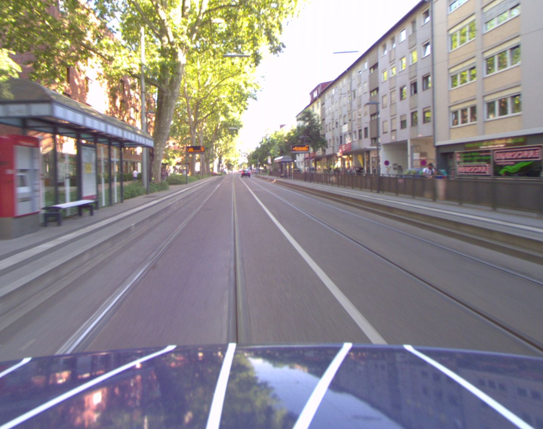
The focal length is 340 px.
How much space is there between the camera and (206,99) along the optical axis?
43.6 meters

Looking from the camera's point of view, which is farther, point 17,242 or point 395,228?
point 395,228

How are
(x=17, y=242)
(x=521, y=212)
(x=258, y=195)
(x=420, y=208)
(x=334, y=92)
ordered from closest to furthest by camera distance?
(x=17, y=242)
(x=521, y=212)
(x=420, y=208)
(x=258, y=195)
(x=334, y=92)

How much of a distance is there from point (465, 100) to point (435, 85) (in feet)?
12.4

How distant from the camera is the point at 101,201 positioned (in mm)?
12229

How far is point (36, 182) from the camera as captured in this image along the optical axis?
657 cm

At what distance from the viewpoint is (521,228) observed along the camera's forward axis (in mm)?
8014

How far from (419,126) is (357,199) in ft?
65.6

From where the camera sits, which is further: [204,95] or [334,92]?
[334,92]

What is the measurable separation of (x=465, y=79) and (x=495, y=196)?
72.6 feet

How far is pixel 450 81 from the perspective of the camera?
85.4 ft

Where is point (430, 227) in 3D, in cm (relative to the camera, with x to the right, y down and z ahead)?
(379, 24, 894)

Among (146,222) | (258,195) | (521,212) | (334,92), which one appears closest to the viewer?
(146,222)

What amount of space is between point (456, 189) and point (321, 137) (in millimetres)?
41537

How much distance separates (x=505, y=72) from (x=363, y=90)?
2308 centimetres

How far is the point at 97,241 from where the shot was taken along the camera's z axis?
6.34 meters

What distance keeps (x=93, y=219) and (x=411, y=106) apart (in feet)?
99.0

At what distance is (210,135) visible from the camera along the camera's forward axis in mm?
71989

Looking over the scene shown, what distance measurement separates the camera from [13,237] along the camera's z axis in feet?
19.7

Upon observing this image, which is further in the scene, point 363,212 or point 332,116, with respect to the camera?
point 332,116

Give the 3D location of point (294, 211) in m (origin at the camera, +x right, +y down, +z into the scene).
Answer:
(0.80, -0.18, 13.54)

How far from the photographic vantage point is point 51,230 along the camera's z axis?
786 centimetres

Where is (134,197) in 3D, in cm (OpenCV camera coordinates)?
(-717, -91, 1697)
